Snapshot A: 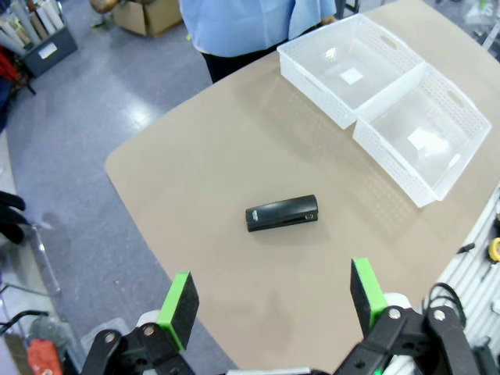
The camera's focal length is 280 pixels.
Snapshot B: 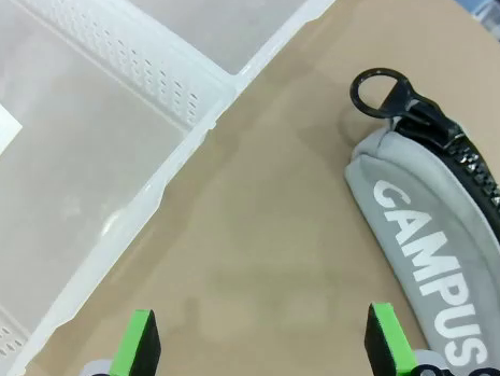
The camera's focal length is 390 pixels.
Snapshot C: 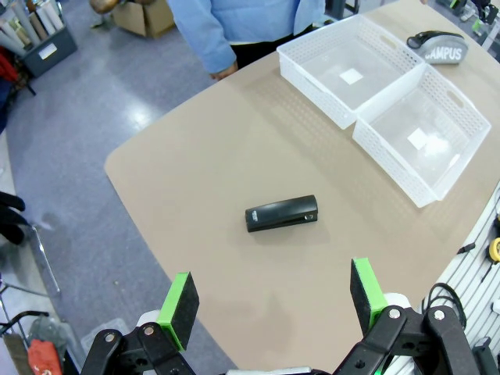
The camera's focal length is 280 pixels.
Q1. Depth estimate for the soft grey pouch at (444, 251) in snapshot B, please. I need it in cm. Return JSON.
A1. {"value_cm": 23.4}

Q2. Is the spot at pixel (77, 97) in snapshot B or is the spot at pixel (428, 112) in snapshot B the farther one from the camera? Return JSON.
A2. {"value": "spot at pixel (77, 97) in snapshot B"}

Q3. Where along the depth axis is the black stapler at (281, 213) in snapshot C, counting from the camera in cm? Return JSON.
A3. {"value_cm": 43.4}

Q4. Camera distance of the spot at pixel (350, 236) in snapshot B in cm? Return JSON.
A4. {"value_cm": 27.4}

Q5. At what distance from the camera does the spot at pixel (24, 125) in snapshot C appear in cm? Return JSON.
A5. {"value_cm": 177.2}

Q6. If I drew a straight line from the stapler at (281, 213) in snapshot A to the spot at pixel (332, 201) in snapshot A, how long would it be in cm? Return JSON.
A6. {"value_cm": 11.1}

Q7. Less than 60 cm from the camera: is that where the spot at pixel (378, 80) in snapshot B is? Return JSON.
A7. {"value": true}

